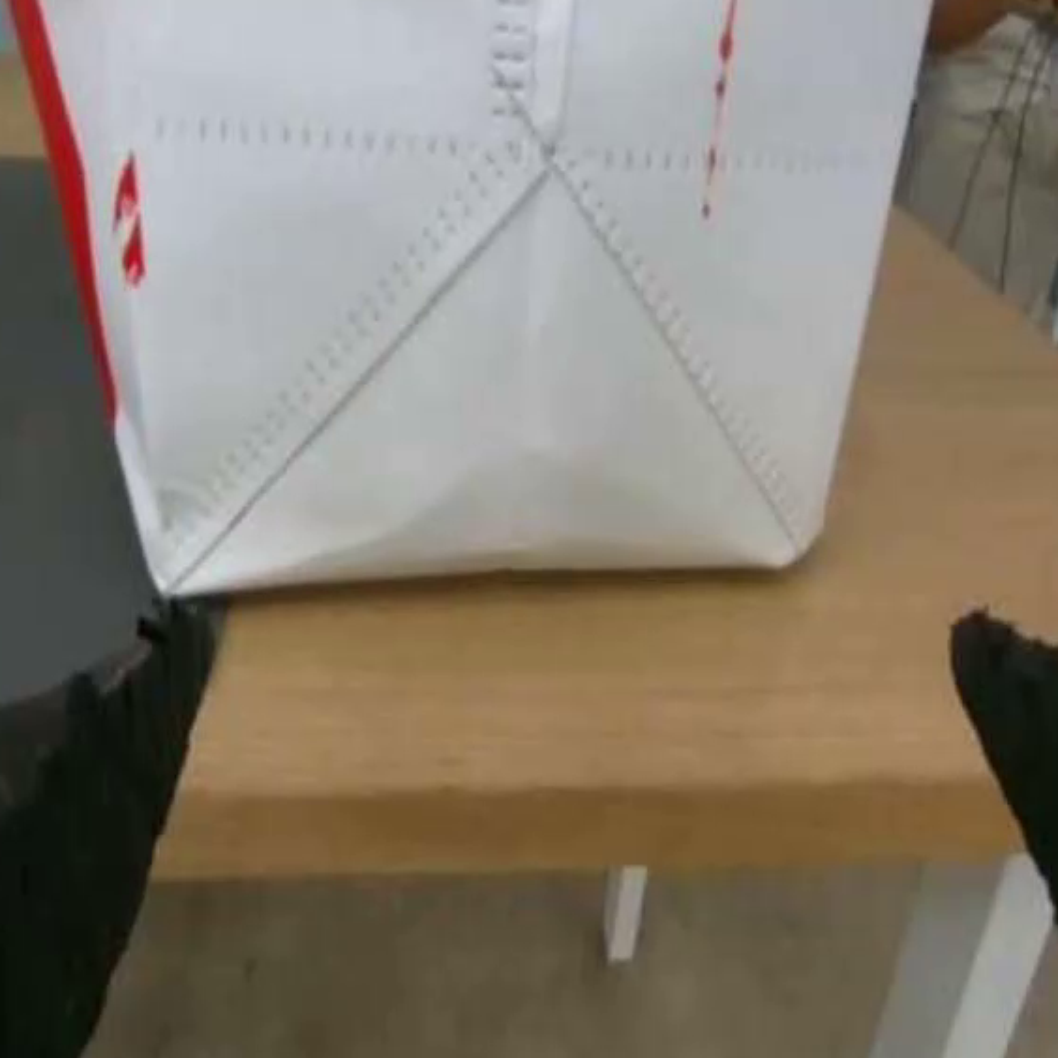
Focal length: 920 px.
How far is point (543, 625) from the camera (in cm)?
27.8
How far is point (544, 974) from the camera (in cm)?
109.7
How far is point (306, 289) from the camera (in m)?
0.23
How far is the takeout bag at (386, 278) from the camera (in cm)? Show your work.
Physical size ≈ 21.7 cm
Endpoints: (83, 278), (871, 278)
Size in the image = 871 - 83 = 788 px
Distance from the camera = focal length * physical size / size in the image = 920 * 21.7 / 788 = 25.3 cm
